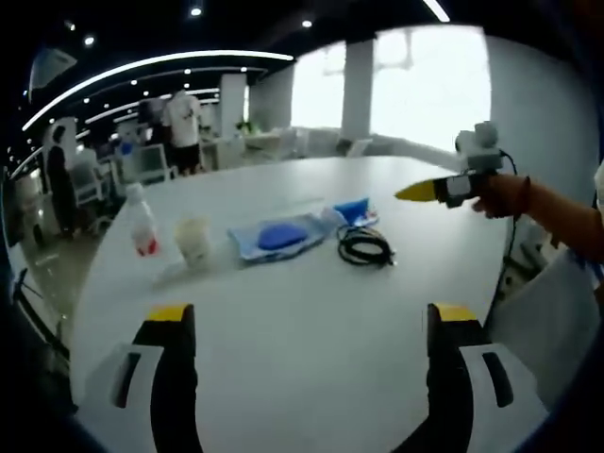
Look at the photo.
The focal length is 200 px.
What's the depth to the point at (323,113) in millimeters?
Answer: It's about 3432 millimeters away.
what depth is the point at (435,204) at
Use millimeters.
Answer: Approximately 678 millimeters.
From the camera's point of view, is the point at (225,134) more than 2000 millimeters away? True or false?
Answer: true
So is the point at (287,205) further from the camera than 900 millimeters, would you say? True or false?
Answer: false
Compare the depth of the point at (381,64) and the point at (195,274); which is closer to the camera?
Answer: That would be the point at (195,274).
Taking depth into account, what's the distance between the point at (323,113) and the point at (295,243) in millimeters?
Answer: Around 3689 millimeters.
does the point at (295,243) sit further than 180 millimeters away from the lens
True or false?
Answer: true
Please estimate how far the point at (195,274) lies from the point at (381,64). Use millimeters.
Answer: Best guess: 3191 millimeters.
